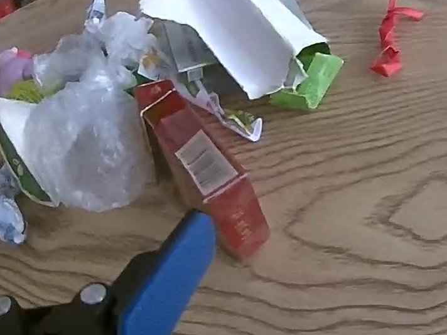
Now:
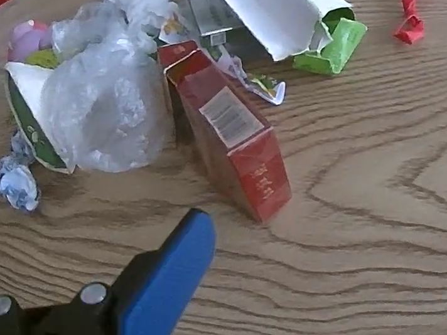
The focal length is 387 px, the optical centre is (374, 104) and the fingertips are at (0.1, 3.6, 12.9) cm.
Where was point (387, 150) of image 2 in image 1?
[365, 187]
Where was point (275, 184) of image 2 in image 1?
[253, 225]
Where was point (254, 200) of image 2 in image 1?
[233, 241]
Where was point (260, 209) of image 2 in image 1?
[240, 249]
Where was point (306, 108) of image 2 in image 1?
[283, 144]
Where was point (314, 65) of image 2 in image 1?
[290, 101]
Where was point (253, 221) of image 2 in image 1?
[234, 260]
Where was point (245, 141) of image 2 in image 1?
[219, 188]
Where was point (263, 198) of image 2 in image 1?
[242, 239]
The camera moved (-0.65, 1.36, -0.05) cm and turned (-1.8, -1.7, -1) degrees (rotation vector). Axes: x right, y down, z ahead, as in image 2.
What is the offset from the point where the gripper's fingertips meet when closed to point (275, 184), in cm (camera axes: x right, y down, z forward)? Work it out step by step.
Match in image 1: (253, 225)
Lens distortion: too large to triangulate
Depth by eye ≈ 17.5 cm
Right of the camera = (x − centre x) × depth ÷ focal length = (275 − 374) × 17.5 ÷ 387 = -4.5 cm
Down from the camera = (y − centre y) × depth ÷ focal length = (184 − 104) × 17.5 ÷ 387 = 3.6 cm
From the fingertips = (right, down, depth) − fingertips = (-4.5, 3.6, 17.5) − (0.1, 3.6, 12.9) = (-4.6, 0.0, 4.6) cm
Is that point where the fingertips would close? no
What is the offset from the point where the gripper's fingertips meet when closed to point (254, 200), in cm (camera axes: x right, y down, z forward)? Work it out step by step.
Match in image 1: (233, 241)
Lens distortion: too large to triangulate
Depth by eye ≈ 16.9 cm
Right of the camera ≈ -5.5 cm
Down from the camera ≈ 4.4 cm
From the fingertips = (right, down, depth) − fingertips = (-5.5, 4.4, 16.9) − (0.1, 3.6, 12.9) = (-5.6, 0.8, 4.0) cm
Is that point where the fingertips would close? no
